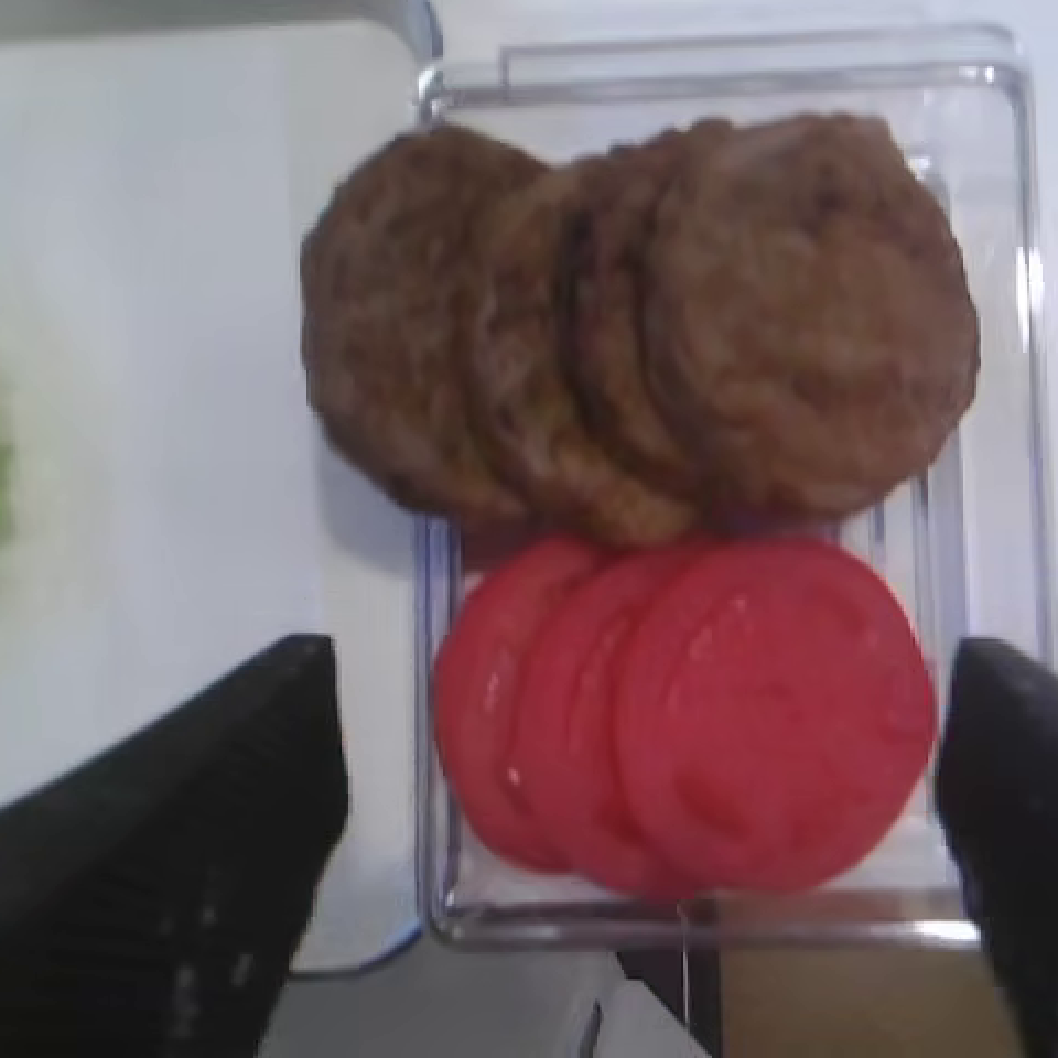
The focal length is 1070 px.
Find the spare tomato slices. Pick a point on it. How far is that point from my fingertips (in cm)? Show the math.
Where the fingertips would meet: pixel (643, 716), depth ≈ 12.2 cm
Spare tomato slices: pixel (697, 706), depth ≈ 22.8 cm
Forward = object depth − fingertip depth = 22.8 − 12.2 = 10.6 cm
Right of the fingertips ≈ 1.1 cm
Down from the fingertips ≈ 2.0 cm
Total distance = √(forward² + right² + down²) = √(10.6² + 1.1² + 2.0²) = 10.8 cm
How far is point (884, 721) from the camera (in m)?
0.251
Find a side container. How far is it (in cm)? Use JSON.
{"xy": [995, 333], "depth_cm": 26.9}
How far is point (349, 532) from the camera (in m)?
0.275
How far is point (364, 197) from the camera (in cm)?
20.6
